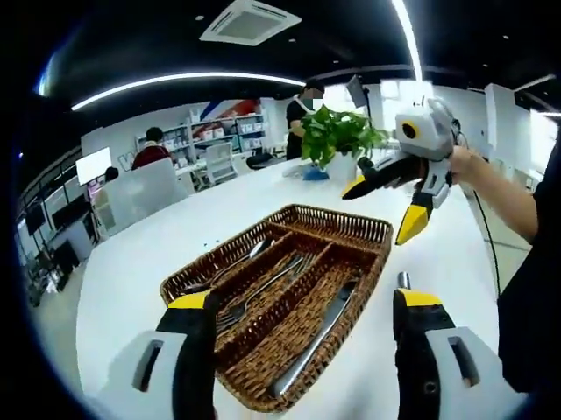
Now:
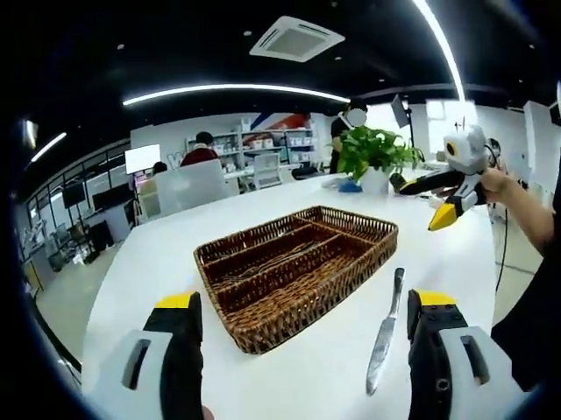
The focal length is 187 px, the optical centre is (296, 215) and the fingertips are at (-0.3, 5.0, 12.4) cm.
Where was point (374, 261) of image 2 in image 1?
[378, 271]
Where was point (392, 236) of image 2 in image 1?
[387, 238]
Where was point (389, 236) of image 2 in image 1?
[385, 239]
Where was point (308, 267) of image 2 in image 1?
[303, 290]
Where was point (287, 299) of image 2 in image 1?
[293, 337]
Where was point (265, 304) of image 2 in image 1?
[267, 349]
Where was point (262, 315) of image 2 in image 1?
[270, 364]
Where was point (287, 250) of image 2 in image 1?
[269, 268]
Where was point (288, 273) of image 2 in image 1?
[284, 304]
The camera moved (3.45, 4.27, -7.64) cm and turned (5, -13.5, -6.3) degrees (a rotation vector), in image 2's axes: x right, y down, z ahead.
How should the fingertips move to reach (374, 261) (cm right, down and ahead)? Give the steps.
Match in image 1: (378, 271)
Lens distortion: small
Without the rotation = (378, 271) rotated by (-5, 13.5, 6.3) degrees = (433, 312)
Parallax in x = 433 - 374 = 59 px
Pixels from centre = 433 - 296 = 137 px
Depth = (focal length × move right - pixels from centre × move ahead) / parallax = (187 × 3.45 - 137 × (-7.64)) / 59 = (645.15 - (-1046.68)) / 59 = 1691.83 / 59 = 28.7 cm
Right of the camera ≈ 13.1 cm
Down from the camera ≈ 7.7 cm
From the fingertips = (right, down, depth) - fingertips = (13.1, 7.7, 28.7) - (-0.3, 5.0, 12.4) = (13.4, 2.7, 16.3) cm
Between the fingers? no
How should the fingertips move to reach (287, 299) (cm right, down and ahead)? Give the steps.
Match in image 1: (293, 337)
Lens distortion: too large to triangulate
Depth ≈ 25.3 cm
Right of the camera ≈ -1.3 cm
Down from the camera ≈ 12.3 cm
From the fingertips = (right, down, depth) - fingertips = (-1.3, 12.3, 25.3) - (-0.3, 5.0, 12.4) = (-1.0, 7.3, 12.9) cm
Between the fingers? no
